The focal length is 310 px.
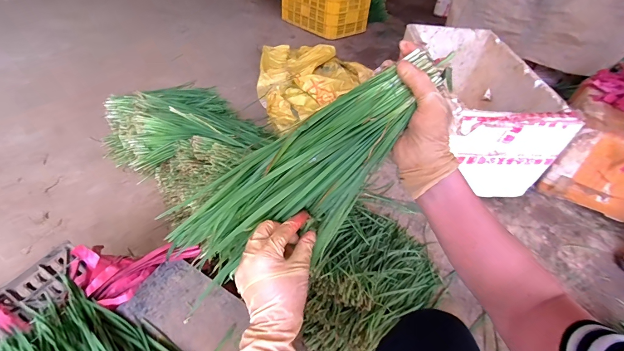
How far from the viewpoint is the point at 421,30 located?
1.313 metres

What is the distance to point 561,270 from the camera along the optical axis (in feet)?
3.130

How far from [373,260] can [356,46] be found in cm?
162.4

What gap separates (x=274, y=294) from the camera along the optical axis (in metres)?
0.301

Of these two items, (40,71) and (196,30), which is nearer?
(40,71)

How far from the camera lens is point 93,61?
1.659 meters

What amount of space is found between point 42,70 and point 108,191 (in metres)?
0.986

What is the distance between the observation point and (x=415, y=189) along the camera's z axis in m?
0.331

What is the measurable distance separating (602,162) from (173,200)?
52.76 inches

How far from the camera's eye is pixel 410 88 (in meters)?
0.311

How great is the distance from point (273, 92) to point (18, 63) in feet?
4.366

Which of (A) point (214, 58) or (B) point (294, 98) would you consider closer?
(B) point (294, 98)

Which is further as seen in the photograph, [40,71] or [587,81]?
[40,71]

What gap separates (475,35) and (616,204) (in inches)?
32.41

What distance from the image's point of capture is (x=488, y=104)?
4.292 ft

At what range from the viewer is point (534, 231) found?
3.425ft

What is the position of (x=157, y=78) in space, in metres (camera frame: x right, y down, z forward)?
(-0.827, -0.517, 1.664)

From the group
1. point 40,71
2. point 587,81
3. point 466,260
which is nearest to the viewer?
point 466,260

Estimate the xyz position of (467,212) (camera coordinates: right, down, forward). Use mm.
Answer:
(162, 39, 325)

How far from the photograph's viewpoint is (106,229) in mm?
900

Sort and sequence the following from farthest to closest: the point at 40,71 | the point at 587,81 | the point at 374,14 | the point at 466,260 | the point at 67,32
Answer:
the point at 374,14 → the point at 67,32 → the point at 40,71 → the point at 587,81 → the point at 466,260

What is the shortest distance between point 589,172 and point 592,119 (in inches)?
6.95

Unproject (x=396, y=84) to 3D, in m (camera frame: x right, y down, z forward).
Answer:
(0.086, -0.094, 0.320)
